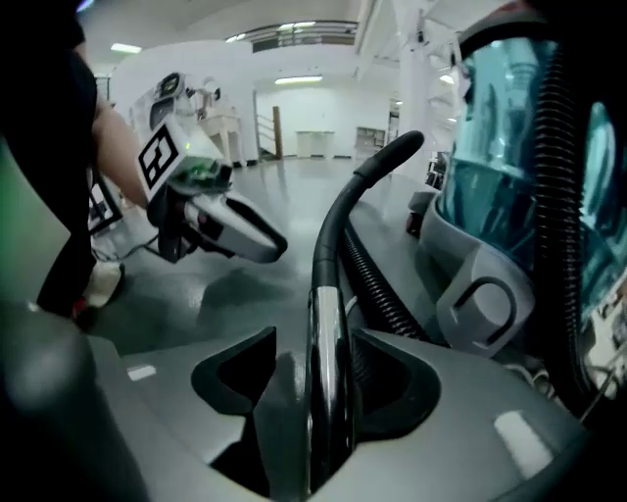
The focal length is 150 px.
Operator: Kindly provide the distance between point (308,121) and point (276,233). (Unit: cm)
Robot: Approx. 491.2 centimeters.
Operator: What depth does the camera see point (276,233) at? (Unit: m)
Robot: Approx. 0.177 meters.
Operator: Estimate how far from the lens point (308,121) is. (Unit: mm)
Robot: Approx. 3343 millimeters.
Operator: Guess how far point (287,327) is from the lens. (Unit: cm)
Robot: Approx. 15.3 centimeters.
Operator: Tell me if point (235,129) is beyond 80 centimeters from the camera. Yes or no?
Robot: Yes.
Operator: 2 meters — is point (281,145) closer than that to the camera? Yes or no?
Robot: No.
